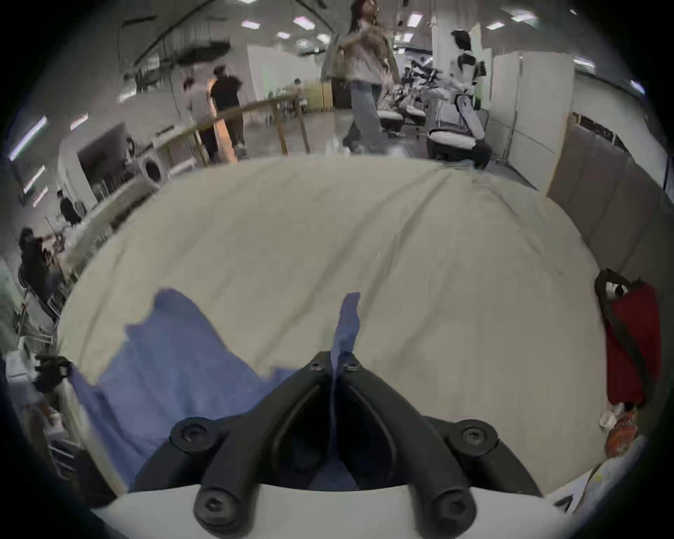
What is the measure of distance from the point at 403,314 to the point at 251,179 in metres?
0.649

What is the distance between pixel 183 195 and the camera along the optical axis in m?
0.656

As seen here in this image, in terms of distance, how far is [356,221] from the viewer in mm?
386

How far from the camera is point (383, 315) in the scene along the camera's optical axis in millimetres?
253

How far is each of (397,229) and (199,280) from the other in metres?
0.388

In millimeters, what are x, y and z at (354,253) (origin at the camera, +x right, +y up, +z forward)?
(29, 27, 330)

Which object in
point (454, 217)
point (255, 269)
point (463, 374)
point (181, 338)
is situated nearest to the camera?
point (463, 374)

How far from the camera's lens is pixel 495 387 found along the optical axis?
0.544 feet

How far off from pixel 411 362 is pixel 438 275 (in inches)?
5.66

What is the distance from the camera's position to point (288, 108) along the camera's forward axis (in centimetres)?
475.9

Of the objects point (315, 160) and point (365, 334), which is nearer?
point (365, 334)

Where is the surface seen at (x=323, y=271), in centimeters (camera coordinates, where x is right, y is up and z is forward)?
(-2.2, -0.2, 31.0)

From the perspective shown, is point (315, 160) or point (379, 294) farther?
point (315, 160)

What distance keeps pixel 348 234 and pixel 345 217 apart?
57mm

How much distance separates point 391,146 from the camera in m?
2.190

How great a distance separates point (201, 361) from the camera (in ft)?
0.678

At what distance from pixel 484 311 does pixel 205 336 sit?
40.4 centimetres

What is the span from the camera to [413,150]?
2.050 metres

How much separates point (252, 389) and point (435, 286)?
0.283m

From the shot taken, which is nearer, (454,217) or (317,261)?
(317,261)

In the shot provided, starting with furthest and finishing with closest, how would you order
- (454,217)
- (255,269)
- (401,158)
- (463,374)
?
(401,158)
(454,217)
(255,269)
(463,374)

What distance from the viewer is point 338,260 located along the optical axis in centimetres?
32.2

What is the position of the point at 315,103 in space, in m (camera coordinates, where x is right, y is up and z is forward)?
(-0.741, 5.807, 5.338)
